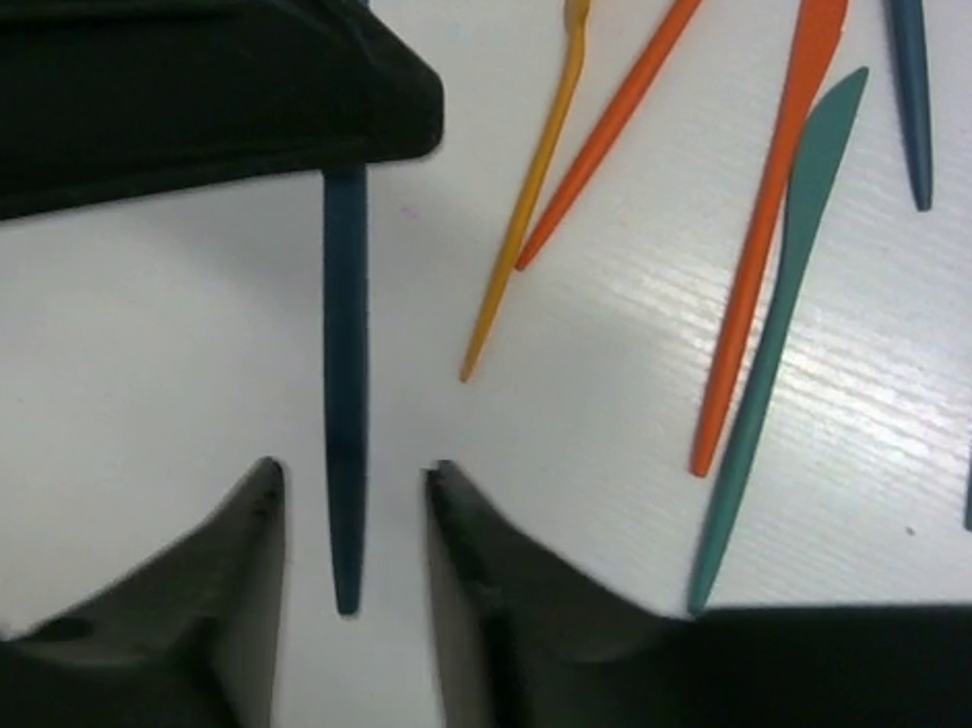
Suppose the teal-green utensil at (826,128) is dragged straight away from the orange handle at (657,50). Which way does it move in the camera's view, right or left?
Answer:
right
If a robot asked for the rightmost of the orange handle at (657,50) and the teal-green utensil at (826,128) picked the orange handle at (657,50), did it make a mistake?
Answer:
yes
